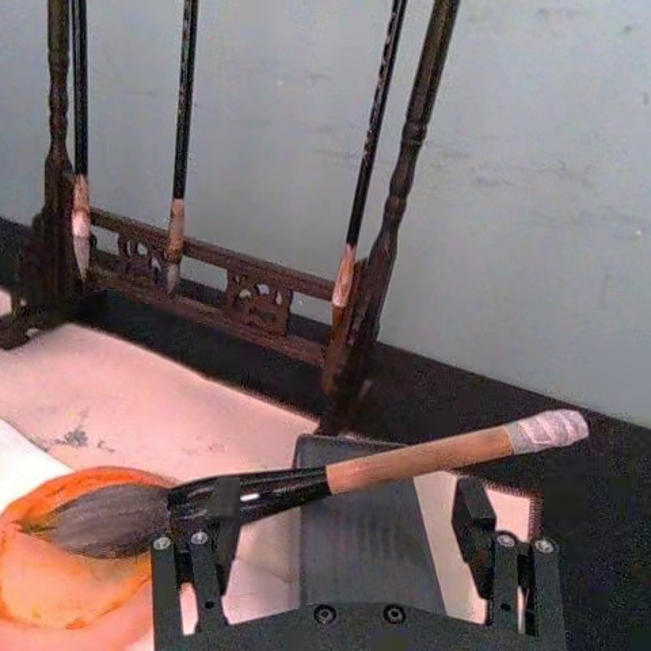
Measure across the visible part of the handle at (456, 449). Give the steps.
Actual span ≈ 11.4 cm
Edges: (328, 477), (585, 422)
Span in the image = √((585 − 328)² + (477 − 422)²) = 263 px
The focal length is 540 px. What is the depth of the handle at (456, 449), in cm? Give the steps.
Depth = focal length × actual span / span in the image = 540 × 11.4 / 263 = 23.4 cm
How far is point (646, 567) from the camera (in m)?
0.308
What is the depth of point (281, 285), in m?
0.346
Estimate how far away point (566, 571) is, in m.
0.296
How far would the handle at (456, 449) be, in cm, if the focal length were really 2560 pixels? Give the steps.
Depth = focal length × actual span / span in the image = 2560 × 11.4 / 263 = 111.0 cm
